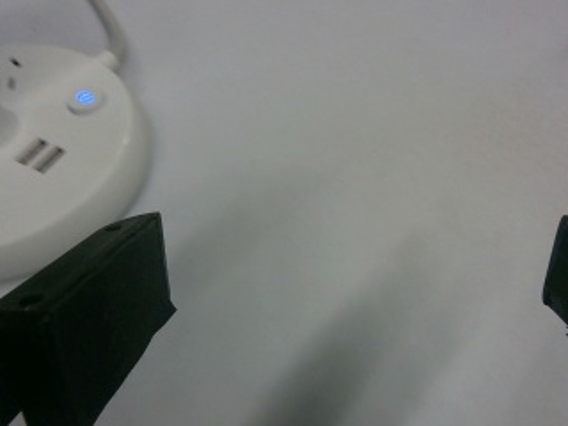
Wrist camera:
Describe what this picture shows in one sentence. A round white power strip with a cord and a glowing blue button sits on a plain white surface, with dark gripper fingers at the left and right edges.
What distance is the lit blue button @ (82, 98) from the camera at (centimetres)? Number only. 18.7
What depth does the camera see the point at (180, 50) at (centimetres)? Number only. 24.9
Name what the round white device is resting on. It is resting on a plain white surface.
